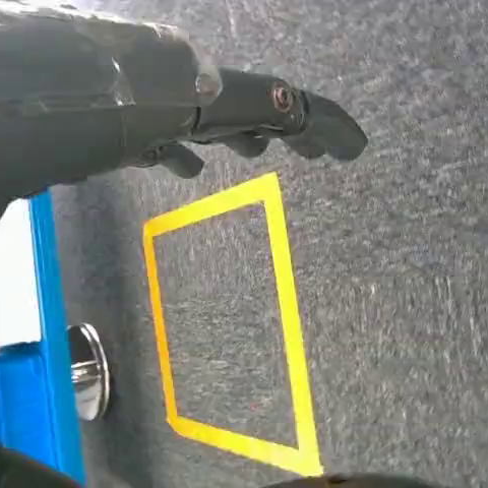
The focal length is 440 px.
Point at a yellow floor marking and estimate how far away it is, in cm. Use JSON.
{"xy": [298, 460], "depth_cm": 71.8}
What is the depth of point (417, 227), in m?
0.575
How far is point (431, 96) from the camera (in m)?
0.562
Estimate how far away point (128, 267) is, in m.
1.102
